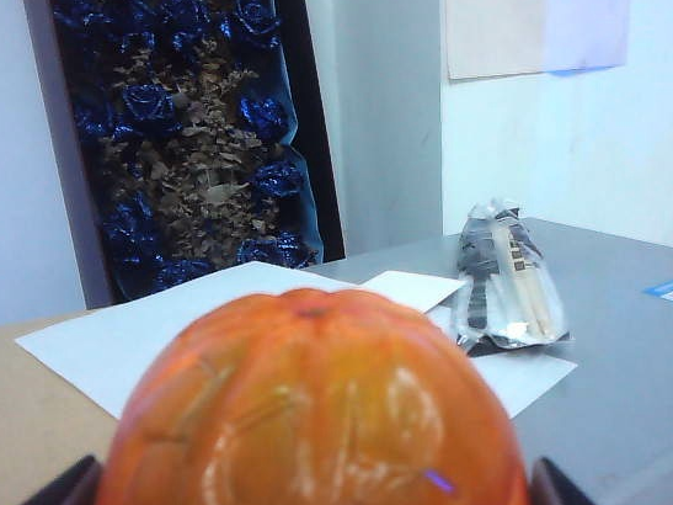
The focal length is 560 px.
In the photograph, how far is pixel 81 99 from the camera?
45.0cm

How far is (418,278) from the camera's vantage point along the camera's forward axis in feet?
1.02

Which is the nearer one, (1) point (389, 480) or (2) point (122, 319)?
(1) point (389, 480)

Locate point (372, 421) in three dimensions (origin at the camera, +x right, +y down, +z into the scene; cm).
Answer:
(0.5, 2.2, 7.3)

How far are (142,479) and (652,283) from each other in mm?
303

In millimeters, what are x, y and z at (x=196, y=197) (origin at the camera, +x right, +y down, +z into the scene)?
(-121, -48, 492)

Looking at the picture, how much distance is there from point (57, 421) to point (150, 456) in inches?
6.01

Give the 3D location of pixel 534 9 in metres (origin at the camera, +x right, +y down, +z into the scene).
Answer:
(0.202, -0.249, 0.558)

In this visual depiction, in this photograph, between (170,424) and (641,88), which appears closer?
(170,424)

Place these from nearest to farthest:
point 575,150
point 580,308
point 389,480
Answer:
1. point 389,480
2. point 580,308
3. point 575,150

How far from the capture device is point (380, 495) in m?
0.07

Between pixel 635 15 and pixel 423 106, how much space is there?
12.57 inches

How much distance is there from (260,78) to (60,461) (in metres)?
0.42

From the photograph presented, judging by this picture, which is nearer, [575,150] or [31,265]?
[31,265]

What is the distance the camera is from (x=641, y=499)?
151 millimetres

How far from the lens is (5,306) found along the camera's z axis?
543 mm

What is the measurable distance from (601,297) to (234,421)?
10.40 inches

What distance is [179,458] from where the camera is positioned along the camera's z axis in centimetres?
7.4

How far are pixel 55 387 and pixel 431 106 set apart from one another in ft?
1.38

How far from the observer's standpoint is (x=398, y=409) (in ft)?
0.25

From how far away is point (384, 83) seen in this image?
59.8cm

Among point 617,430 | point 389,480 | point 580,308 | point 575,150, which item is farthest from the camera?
point 575,150

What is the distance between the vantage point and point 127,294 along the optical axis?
0.46 metres
